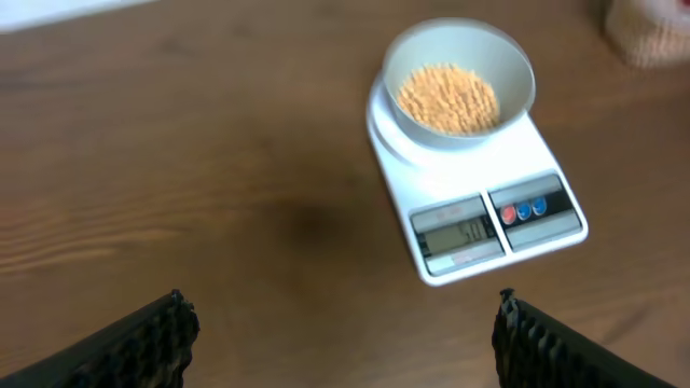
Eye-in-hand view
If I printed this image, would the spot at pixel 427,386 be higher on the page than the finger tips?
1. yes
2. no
2
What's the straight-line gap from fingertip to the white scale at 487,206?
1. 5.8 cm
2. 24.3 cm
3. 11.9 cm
2
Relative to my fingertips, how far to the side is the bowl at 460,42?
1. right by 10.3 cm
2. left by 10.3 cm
1
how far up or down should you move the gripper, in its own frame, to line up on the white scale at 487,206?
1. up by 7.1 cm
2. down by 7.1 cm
2
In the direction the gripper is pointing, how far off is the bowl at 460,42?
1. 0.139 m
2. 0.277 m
2
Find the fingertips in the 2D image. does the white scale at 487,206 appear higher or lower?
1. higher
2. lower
1
